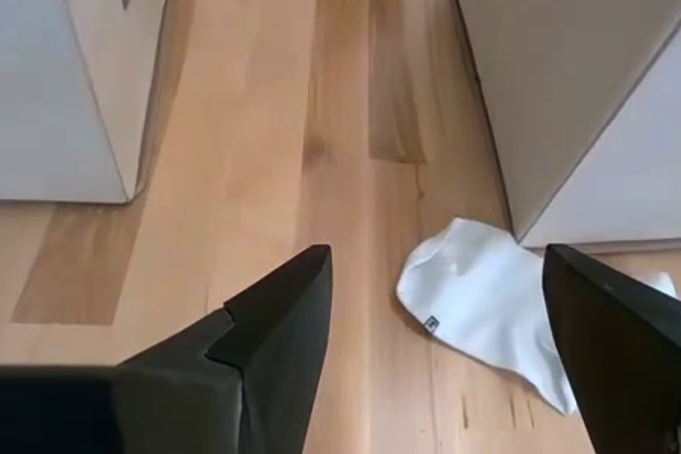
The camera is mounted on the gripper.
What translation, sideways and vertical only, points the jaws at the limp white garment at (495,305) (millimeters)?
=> Correction is 51 millimeters to the right and 106 millimeters down.
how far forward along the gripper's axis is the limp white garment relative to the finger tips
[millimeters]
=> 139 millimeters ahead.
